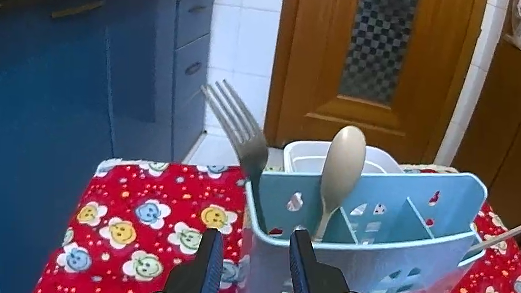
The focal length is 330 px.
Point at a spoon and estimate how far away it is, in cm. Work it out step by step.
Pixel: (345, 156)
Opposite edges: (320, 179), (352, 189)
Size in pixels = sqrt((352 - 320)^2 + (189 - 179)^2) = 34 px
Real size: about 2.2 cm
Distance = focal length * real size / size in pixels = 330 * 2.2 / 34 = 21.4 cm
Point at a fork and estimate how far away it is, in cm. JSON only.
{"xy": [246, 137], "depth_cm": 18.7}
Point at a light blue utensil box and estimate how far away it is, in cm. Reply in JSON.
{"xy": [404, 232], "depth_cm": 23.0}
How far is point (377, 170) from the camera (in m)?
0.360
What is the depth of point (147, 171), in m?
0.395
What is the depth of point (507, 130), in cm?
91.3
